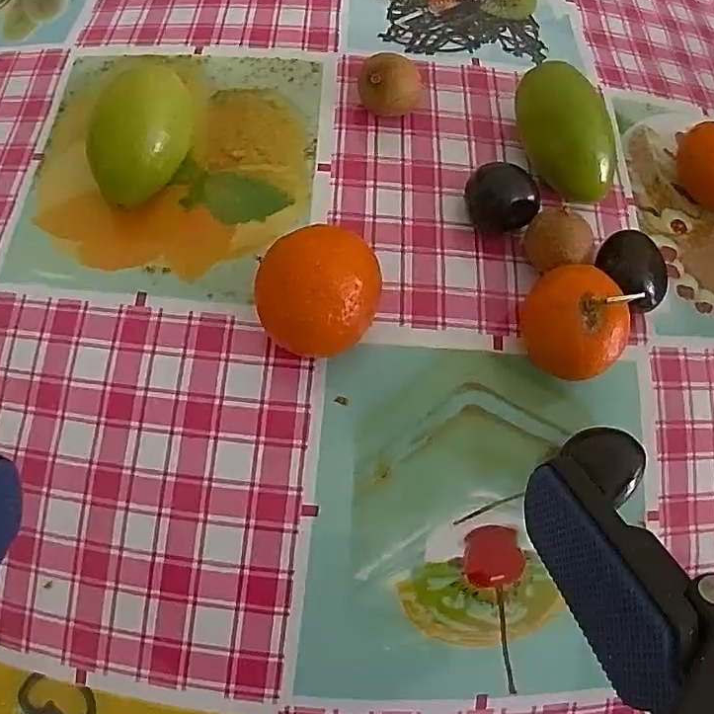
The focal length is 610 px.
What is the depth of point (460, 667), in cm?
14.6
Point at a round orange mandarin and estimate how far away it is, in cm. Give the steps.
Position in the image: (318, 288)
Edges: (302, 356), (333, 224)
Size in the image = √((333 - 302)² + (356 - 224)²) = 136 px
Actual size ≈ 3.9 cm
Depth = focal length · actual size / size in the image = 610 · 3.9 / 136 = 17.5 cm
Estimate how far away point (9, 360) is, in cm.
19.6
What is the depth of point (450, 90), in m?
0.23
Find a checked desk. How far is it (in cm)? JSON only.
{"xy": [140, 435], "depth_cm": 18.3}
